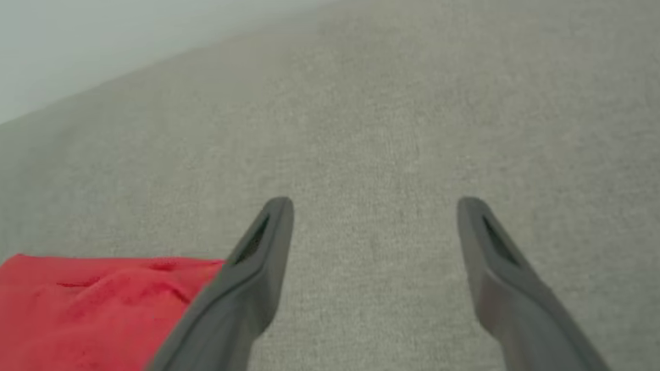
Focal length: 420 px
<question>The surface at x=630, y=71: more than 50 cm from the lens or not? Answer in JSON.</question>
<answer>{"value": false}</answer>
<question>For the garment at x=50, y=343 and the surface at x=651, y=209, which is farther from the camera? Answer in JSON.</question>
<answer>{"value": "garment at x=50, y=343"}</answer>
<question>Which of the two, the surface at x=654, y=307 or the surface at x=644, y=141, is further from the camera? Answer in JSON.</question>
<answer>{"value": "surface at x=644, y=141"}</answer>
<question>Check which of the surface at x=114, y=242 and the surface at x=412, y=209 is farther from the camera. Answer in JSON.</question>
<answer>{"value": "surface at x=114, y=242"}</answer>
